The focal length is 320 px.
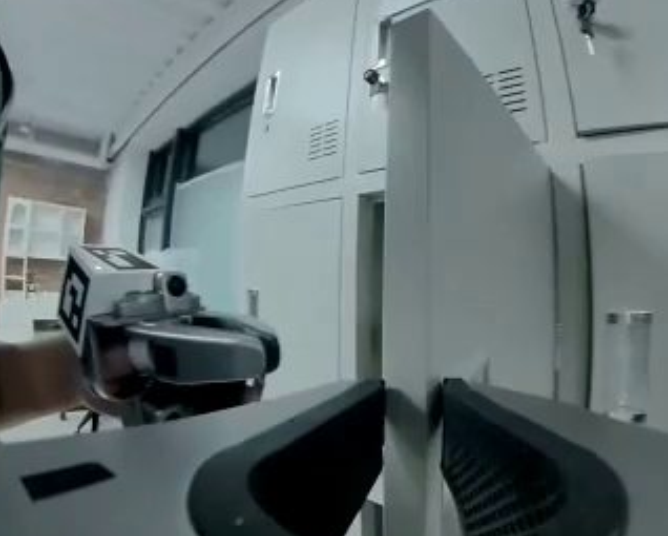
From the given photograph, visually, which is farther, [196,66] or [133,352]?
[196,66]

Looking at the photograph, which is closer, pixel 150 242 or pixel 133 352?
pixel 133 352

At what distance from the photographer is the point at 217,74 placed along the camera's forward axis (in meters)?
2.134

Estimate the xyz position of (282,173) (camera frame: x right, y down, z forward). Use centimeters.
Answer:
(-9.7, -16.8, 56.8)

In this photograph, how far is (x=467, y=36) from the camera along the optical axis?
318 mm

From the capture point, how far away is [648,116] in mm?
181

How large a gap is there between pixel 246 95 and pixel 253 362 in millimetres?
2573

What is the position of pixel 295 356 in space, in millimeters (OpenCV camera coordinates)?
(-65, 144, 530)

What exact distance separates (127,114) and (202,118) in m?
1.375

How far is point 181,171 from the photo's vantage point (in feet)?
10.140

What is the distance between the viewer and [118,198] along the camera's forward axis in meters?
3.549

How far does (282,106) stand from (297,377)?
49.6 cm

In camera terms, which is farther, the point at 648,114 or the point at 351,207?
the point at 351,207

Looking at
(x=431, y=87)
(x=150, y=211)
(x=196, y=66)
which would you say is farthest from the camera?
(x=150, y=211)

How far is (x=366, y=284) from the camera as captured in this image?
0.448m

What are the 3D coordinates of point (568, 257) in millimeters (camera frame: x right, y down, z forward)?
(221, -5, 250)

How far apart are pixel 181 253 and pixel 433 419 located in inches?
70.63

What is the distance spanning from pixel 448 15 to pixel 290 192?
1.233 feet

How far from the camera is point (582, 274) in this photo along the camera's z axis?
0.241m

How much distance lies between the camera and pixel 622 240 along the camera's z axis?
20.1cm

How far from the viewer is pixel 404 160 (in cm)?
11.0

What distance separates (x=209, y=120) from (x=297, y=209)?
2782 mm

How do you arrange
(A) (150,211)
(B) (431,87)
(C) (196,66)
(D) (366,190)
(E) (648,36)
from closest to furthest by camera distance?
(B) (431,87) < (E) (648,36) < (D) (366,190) < (C) (196,66) < (A) (150,211)
